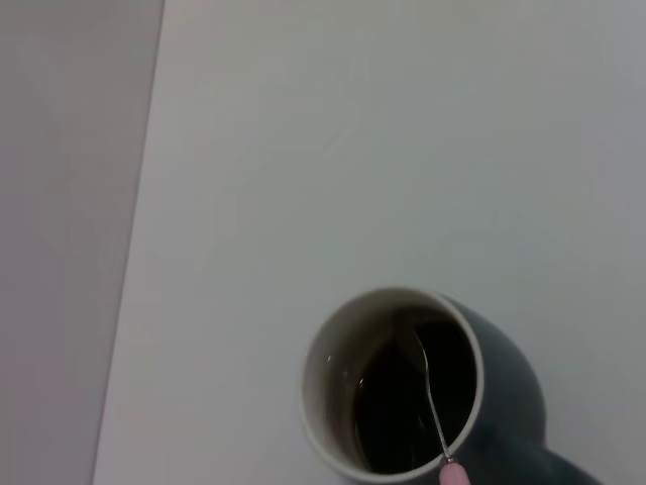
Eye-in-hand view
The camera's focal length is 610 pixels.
What's the camera's distance to the surface at <149, 294>? I need it in centimeters.
Answer: 46.2 centimetres
Is distance camera to the surface at <420, 76> smaller than 90 centimetres? Reply YES or NO.
Answer: YES
How much distance separates the camera from the surface at <89, 454>? I need it in centimeters.
Answer: 42.2 centimetres
camera to the surface at <147, 142> longer than camera to the surface at <597, 184>? Reply YES or NO.
Answer: YES
Distance of the surface at <142, 237> from the lens? I need it in centimeters.
Answer: 48.9 centimetres
